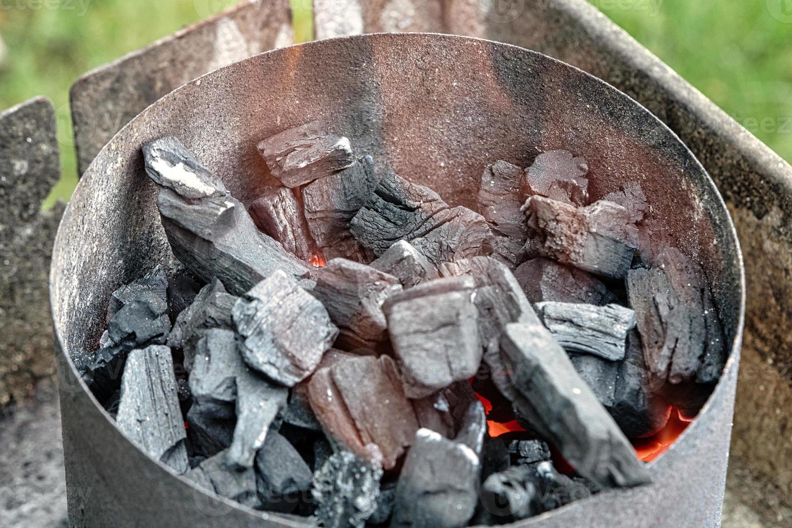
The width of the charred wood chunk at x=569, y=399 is 25 millimeters.
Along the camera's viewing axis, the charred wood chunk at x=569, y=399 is 466 millimeters out.
